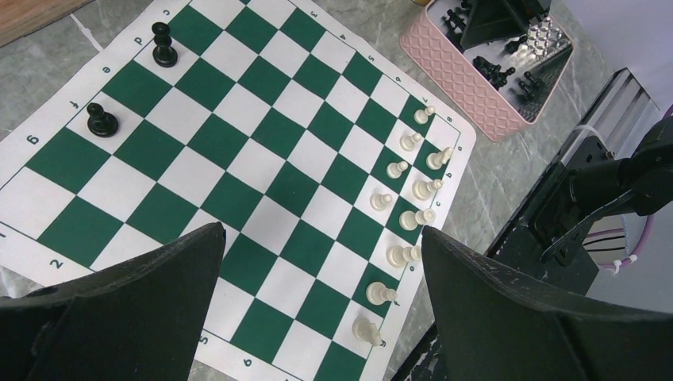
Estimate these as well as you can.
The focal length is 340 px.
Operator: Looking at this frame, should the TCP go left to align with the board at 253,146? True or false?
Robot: True.
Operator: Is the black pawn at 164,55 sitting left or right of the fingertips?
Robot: Left.
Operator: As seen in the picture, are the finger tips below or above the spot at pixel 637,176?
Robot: Below.
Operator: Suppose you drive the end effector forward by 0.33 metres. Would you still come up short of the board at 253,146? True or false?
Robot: False.
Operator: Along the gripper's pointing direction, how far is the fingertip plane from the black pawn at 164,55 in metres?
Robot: 0.178 metres.
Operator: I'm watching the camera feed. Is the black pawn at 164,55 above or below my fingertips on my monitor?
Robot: Above.
